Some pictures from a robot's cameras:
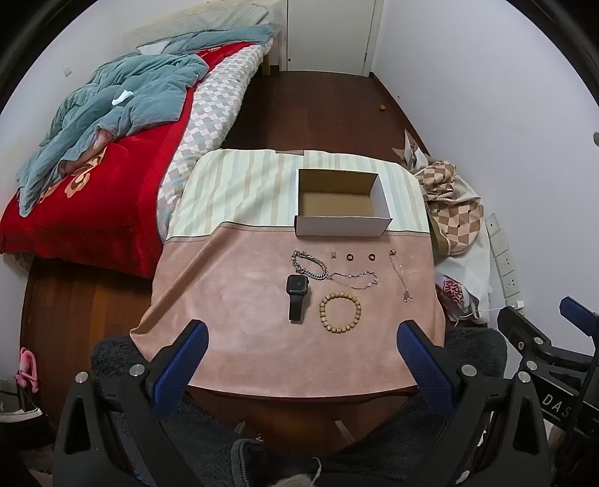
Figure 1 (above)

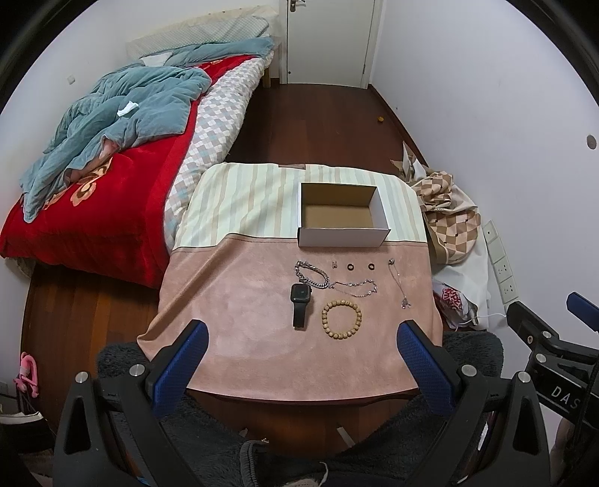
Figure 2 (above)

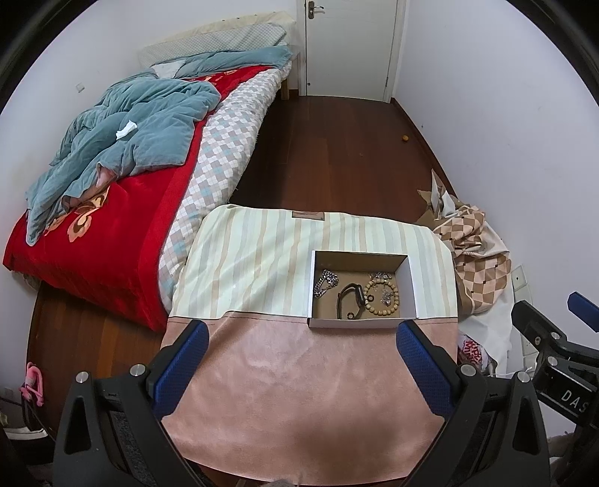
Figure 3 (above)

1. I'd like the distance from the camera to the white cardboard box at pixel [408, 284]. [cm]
Maybe 37.8cm.
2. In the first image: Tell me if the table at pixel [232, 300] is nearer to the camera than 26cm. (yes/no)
no
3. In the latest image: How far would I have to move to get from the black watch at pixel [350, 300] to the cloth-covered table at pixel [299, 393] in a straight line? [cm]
Estimated: 19.6cm.
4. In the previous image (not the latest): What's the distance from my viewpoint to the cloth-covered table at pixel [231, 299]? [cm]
Maybe 42.3cm.
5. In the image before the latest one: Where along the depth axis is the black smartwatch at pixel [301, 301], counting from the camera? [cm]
38.0cm.
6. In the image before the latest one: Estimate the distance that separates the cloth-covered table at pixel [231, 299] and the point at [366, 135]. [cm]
About 155.0cm apart.
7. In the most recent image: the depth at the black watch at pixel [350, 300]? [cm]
It's about 42.3cm away.
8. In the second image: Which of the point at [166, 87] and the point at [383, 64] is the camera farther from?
The point at [383, 64] is the farther one.
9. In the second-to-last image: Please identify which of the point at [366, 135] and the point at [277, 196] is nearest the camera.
Should be the point at [277, 196].
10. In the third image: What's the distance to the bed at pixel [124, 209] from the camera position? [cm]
Roughly 48.2cm from the viewpoint.
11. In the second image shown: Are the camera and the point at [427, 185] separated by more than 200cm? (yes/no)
no
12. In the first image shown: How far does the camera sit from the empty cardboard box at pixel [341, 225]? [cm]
It's 42.9cm away.
